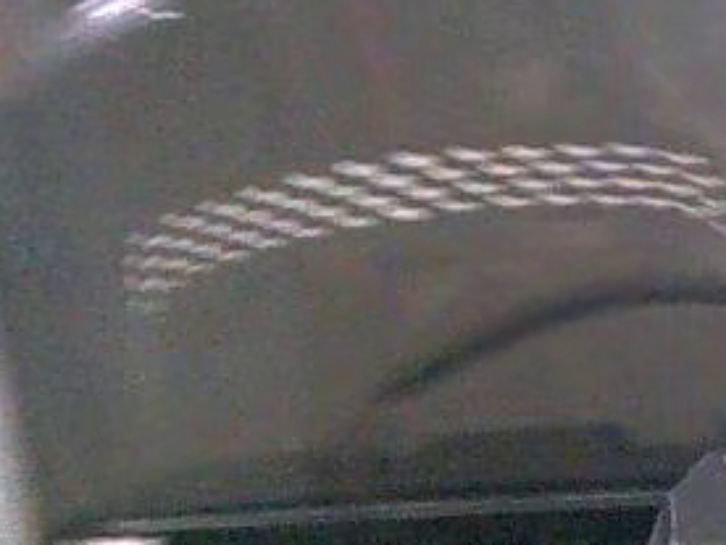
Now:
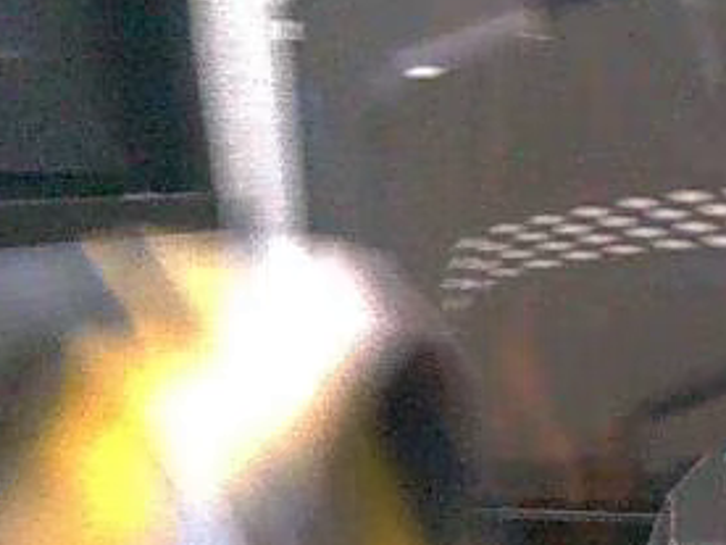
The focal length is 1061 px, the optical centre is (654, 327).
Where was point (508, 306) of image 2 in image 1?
[210, 304]
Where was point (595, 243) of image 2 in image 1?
[280, 228]
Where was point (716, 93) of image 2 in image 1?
[376, 60]
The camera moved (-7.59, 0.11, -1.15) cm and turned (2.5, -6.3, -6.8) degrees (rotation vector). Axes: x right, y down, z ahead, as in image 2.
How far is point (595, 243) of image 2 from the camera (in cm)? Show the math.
Same point in image 1: (280, 228)
Lens distortion: small
With the camera's turn undone = (280, 228) rotated by (-2.5, 6.3, 6.8) degrees = (419, 242)
Shift in x = 419 - 595 = -176 px
Pixels from centre = 419 - 654 = -235 px
Depth = (focal length · move right - pixels from centre · move ahead) / shift = (1061 · (-7.59) - (-235) · (-1.15)) / (-176) = (-8052.99 - 270.25) / (-176) = -8323.24 / (-176) = 47.3 cm
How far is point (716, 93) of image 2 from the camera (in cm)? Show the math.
Same point in image 1: (376, 60)
Lens distortion: small
With the camera's turn undone = (376, 60) rotated by (-2.5, 6.3, 6.8) degrees = (529, 90)
Shift in x = 529 - 716 = -187 px
Pixels from centre = 529 - 654 = -125 px
Depth = (focal length · move right - pixels from centre · move ahead) / shift = (1061 · (-7.59) - (-125) · (-1.15)) / (-187) = (-8052.99 - 143.75) / (-187) = -8196.74 / (-187) = 43.8 cm
